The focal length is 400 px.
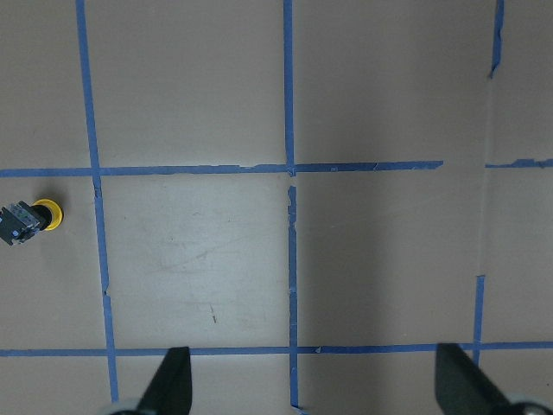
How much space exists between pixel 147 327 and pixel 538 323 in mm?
513

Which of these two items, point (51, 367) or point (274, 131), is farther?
point (51, 367)

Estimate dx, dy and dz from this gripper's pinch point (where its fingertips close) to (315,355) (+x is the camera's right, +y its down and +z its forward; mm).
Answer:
(36, 137, 370)

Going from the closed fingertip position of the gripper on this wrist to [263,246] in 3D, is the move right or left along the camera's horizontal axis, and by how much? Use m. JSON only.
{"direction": "left", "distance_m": 0.031}

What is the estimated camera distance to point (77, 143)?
0.488 metres

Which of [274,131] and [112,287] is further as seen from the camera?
[112,287]

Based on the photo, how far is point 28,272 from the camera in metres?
0.515

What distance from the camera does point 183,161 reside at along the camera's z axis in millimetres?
491

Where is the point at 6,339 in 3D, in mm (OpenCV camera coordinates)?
(-362, 173, 529)

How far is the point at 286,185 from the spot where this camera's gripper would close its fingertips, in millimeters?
346

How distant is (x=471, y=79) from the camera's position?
1.555ft

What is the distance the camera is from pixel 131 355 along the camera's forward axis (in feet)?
1.745

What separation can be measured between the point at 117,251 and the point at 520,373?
0.554m

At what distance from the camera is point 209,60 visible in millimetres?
472

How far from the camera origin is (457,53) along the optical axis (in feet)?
1.540

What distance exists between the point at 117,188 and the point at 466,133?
432 mm

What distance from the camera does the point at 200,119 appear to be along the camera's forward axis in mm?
483

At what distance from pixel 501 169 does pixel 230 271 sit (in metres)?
0.360

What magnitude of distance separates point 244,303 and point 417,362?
244 millimetres

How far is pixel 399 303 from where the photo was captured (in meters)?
0.519

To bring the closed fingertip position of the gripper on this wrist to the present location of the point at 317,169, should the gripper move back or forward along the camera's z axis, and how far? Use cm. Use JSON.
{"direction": "forward", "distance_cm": 33.1}

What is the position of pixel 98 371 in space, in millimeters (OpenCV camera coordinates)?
(-242, 217, 535)

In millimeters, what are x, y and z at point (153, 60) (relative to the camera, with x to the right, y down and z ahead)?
(-148, -176, 472)

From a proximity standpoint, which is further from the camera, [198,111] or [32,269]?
[32,269]

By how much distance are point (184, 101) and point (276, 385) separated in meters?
0.385
